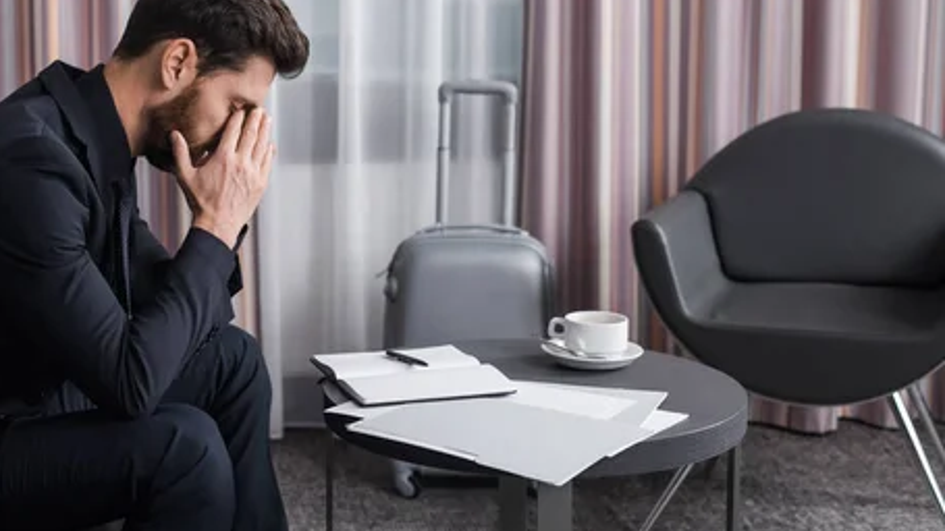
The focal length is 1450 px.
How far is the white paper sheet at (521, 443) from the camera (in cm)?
177.1
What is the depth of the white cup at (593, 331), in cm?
212.7
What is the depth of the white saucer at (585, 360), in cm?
212.7
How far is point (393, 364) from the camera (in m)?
2.115
